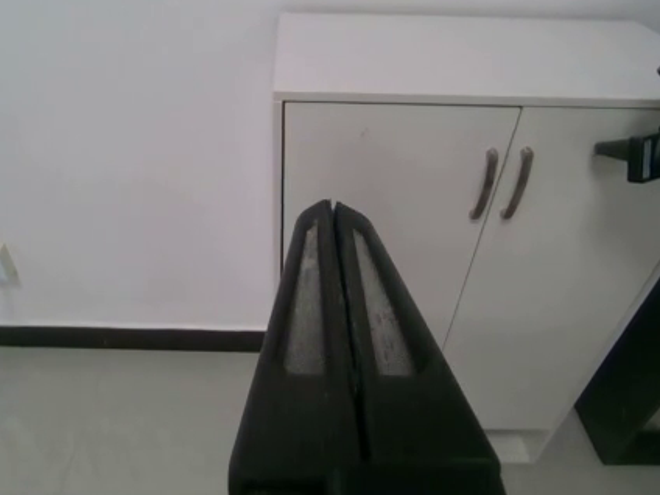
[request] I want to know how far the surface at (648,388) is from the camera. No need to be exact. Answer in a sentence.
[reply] I'd say 94 cm.
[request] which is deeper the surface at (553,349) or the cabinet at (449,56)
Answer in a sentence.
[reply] I'd go with the surface at (553,349).
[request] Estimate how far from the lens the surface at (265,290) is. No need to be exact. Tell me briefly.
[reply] Close to 112 cm.
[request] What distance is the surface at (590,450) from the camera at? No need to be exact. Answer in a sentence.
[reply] I'd say 114 cm.
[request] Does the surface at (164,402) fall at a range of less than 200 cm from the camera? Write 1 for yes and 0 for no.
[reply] 1
